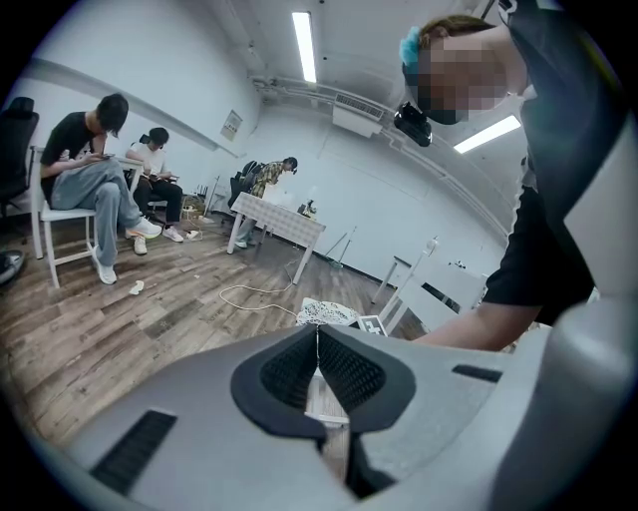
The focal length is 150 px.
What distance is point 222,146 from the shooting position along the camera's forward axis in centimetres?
238.9

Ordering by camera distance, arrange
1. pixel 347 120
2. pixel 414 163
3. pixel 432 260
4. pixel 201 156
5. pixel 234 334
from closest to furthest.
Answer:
pixel 432 260
pixel 234 334
pixel 201 156
pixel 347 120
pixel 414 163

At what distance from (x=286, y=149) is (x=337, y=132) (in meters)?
1.231

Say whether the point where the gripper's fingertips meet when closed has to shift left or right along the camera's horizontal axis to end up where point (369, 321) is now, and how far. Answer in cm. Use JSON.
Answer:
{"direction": "right", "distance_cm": 11.6}

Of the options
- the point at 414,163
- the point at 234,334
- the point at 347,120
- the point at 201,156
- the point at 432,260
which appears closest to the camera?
the point at 432,260

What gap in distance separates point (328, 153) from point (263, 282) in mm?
3056

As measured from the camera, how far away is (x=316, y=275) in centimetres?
227.9

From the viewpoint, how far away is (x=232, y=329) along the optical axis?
31.66 inches

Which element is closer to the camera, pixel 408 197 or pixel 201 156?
pixel 201 156

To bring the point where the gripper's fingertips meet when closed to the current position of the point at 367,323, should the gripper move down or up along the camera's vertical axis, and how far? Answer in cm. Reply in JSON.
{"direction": "down", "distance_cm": 11.5}

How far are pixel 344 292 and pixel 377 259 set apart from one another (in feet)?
5.552

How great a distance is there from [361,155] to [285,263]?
2.864 m

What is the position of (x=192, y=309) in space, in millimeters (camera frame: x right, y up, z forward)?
(-801, -382, 772)

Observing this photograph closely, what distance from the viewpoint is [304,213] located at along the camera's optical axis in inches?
72.03

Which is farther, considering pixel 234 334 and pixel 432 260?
pixel 234 334

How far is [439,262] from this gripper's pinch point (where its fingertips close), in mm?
629

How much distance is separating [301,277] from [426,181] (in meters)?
3.580

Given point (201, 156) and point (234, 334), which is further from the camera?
point (201, 156)

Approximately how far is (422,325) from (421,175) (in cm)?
322.8

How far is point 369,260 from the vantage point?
339.6cm

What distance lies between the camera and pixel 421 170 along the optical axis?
9.401 ft

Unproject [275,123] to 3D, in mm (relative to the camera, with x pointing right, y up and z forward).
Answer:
(-977, 3076, 2883)

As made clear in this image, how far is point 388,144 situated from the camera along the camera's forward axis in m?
2.828

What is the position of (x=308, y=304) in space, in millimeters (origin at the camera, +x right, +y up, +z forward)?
(-37, -250, 673)

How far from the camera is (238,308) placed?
3.266 ft

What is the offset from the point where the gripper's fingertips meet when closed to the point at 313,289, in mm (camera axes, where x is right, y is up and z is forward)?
(-43, -420, 1680)

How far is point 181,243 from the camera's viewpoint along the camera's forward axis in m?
1.396
